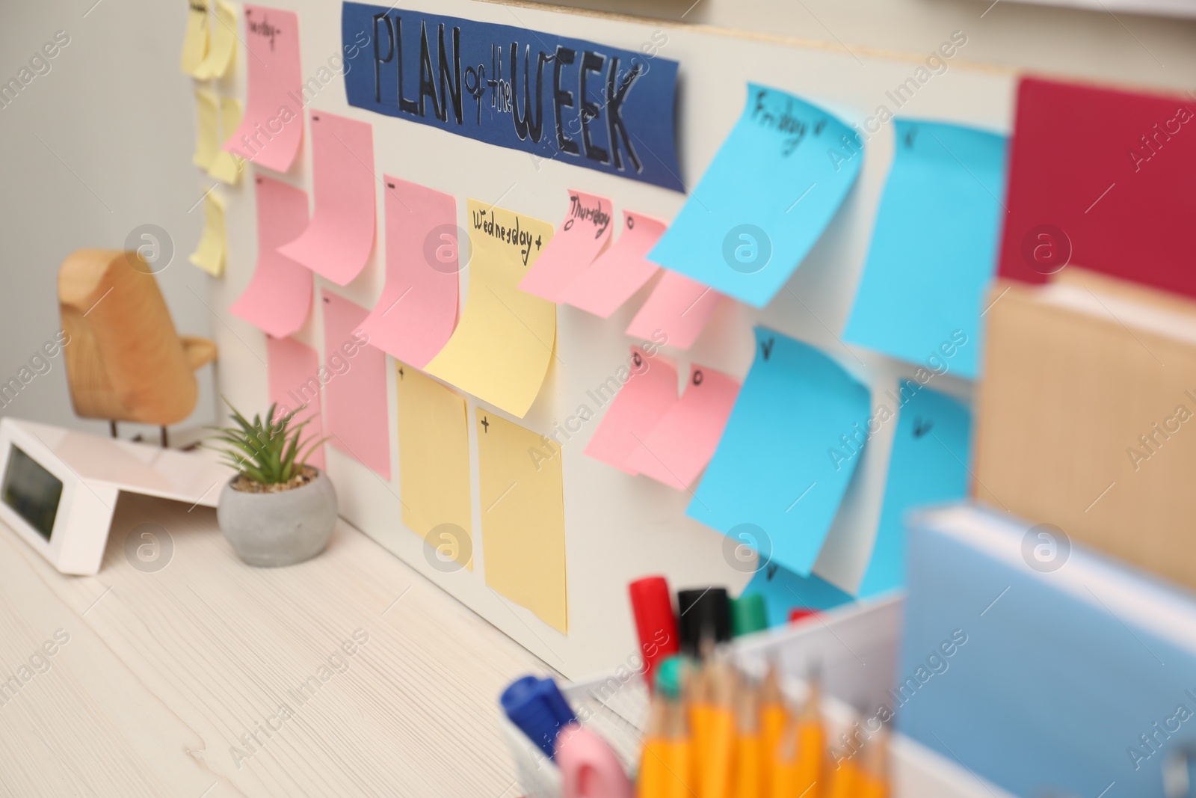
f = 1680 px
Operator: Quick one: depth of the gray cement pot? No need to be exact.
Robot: 74 centimetres
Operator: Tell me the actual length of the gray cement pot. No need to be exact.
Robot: 5 centimetres
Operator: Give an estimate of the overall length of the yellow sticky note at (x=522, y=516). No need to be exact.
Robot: 8 centimetres
